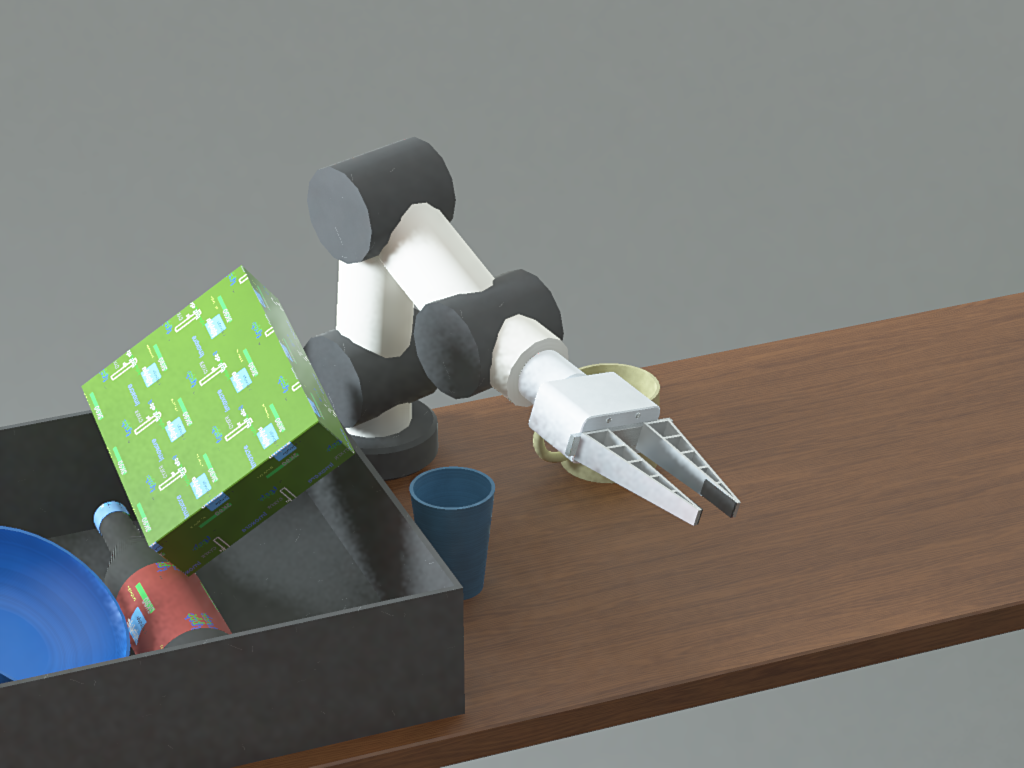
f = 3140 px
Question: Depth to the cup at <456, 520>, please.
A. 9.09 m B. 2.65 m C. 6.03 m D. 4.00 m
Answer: B

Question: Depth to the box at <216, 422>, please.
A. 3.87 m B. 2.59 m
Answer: B

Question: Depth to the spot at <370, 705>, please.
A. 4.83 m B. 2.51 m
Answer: B

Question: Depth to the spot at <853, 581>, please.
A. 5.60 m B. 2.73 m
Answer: B

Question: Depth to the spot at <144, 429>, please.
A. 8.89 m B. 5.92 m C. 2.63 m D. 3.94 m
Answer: C

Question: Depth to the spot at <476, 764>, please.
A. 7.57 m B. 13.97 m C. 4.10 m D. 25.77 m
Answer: C

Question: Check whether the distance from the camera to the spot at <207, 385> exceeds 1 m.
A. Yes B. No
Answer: A

